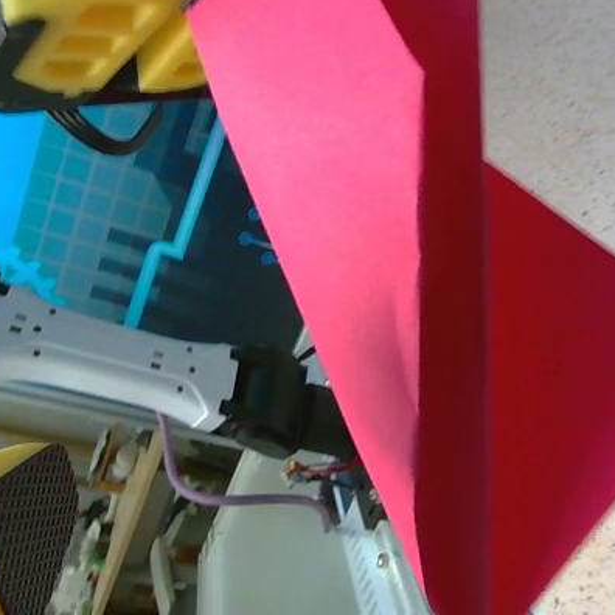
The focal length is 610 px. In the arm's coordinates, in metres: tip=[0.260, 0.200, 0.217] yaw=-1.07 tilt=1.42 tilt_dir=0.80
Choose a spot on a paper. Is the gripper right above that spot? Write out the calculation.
Paper: pixel (339, 31)
Where the gripper would land: (423, 486)
Offset right in the image ≈ 0.046 m, ignoring height (the point only appears left of the landing spot because of the viewpoint)
Offset up in the image ≈ 0.038 m
Image right, in the arm's axes = (cos(yaw), sin(yaw)) = (cos(-1.07), sin(-1.07)) = (0.480, -0.877)
Image up, in the arm's axes = (-sin(yaw), cos(yaw)) = (0.877, 0.480)
Move = offset right * image right + offset up * image up = 0.046 * (0.480, -0.877) + 0.038 * (0.877, 0.480) = (0.055, -0.022) m
Goal = tip + move = (0.260, 0.200) + (0.055, -0.022) = (0.315, 0.178) m
Length of the move = sqrt(0.055^2 + (-0.022)^2) = 0.059 m
Lined up (within 0.02 m)? 0.059 >= 0.02, so no
